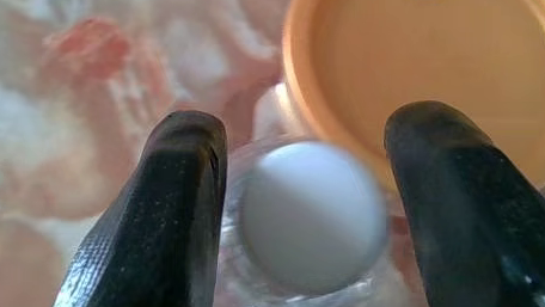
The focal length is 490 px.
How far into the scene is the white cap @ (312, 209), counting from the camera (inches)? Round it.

3

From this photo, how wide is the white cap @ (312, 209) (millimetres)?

26

